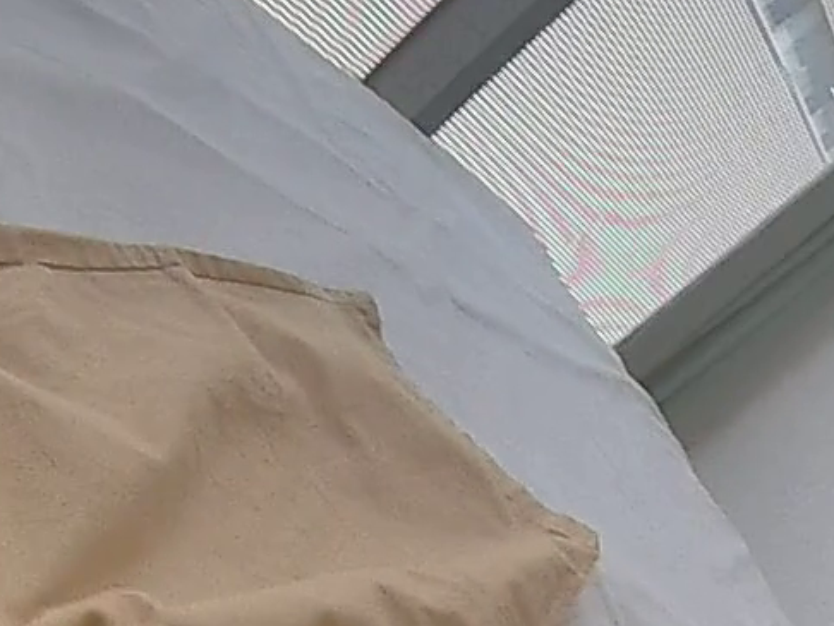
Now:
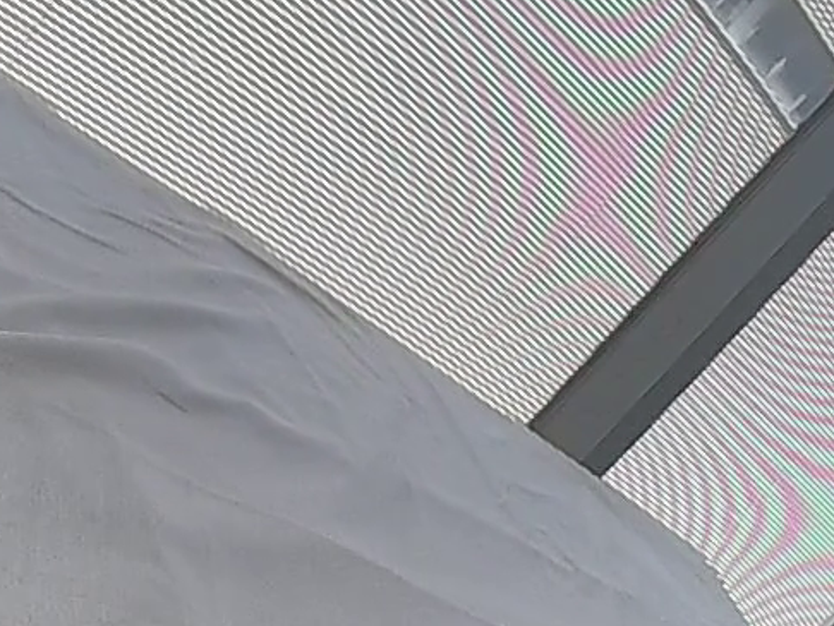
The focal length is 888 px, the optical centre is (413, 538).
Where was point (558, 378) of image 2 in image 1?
[387, 40]
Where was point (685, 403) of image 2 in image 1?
[518, 70]
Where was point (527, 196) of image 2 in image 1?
out of view
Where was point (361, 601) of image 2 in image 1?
[164, 154]
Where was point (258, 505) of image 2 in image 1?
[62, 60]
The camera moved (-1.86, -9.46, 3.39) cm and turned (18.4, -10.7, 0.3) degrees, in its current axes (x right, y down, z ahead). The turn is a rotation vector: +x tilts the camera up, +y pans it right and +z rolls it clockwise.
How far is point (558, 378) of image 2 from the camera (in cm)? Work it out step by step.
In image 1: (387, 40)
Lens distortion: too large to triangulate
Depth by eye ≈ 156.8 cm
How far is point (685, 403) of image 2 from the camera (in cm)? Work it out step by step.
In image 1: (518, 70)
Lens distortion: too large to triangulate
Depth by eye ≈ 156.3 cm
